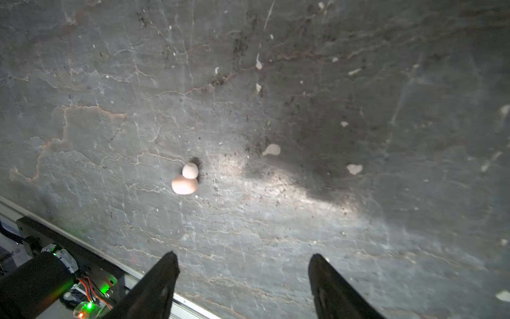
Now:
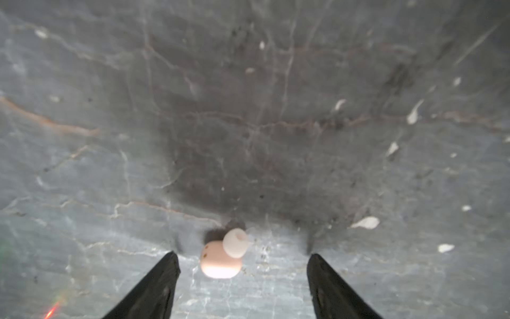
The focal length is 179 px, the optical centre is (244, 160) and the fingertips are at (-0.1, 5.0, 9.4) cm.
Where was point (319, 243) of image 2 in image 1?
[247, 173]
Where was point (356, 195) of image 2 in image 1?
[252, 127]
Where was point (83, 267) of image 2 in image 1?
[129, 203]
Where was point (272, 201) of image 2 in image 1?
[206, 140]
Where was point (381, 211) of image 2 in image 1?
[276, 138]
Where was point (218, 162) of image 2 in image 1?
[173, 119]
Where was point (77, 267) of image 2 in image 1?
[126, 204]
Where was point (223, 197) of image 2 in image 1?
[181, 142]
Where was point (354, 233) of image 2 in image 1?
[267, 160]
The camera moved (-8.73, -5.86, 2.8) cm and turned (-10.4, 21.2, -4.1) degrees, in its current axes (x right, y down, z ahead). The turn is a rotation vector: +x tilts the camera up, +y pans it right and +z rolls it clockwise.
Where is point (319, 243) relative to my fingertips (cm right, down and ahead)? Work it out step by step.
Match in image 1: (247, 173)
Lens distortion: small
With the camera's turn undone = (247, 173) rotated by (10.4, -21.2, 4.1) degrees = (178, 137)
Parallax in x = 178 - 319 = -141 px
Pixels from centre = 178 - 244 = -66 px
Depth = (focal length · move right - pixels from centre · move ahead) / parallax = (179 · (-8.73) - (-66) · 2.8) / (-141) = (-1562.67 - (-184.8)) / (-141) = -1377.87 / (-141) = 9.8 cm
Right of the camera ≈ 4.2 cm
Down from the camera ≈ 4.3 cm
Offset = (right, down, depth) - fingertips = (4.2, 4.3, 9.8) - (-0.1, 5.0, 9.4) = (4.3, -0.7, 0.4) cm
If I closed now, would that point be between the fingertips? maybe
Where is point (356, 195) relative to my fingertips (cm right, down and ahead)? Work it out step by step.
Match in image 1: (252, 127)
Lens distortion: small
With the camera's turn undone = (252, 127) rotated by (10.4, -21.2, 4.1) degrees = (186, 87)
Parallax in x = 186 - 356 = -170 px
Pixels from centre = 186 - 244 = -58 px
Depth = (focal length · move right - pixels from centre · move ahead) / parallax = (179 · (-8.73) - (-58) · 2.8) / (-170) = (-1562.67 - (-162.4)) / (-170) = -1400.27 / (-170) = 8.2 cm
Right of the camera = (x - centre x) · depth / focal length = (356 - 244) · 8.2 / 179 = 5.1 cm
Down from the camera = (y - centre y) · depth / focal length = (195 - 160) · 8.2 / 179 = 1.6 cm
Offset = (right, down, depth) - fingertips = (5.1, 1.6, 8.2) - (-0.1, 5.0, 9.4) = (5.2, -3.4, -1.2) cm
If I closed now, would that point be between the fingertips? no
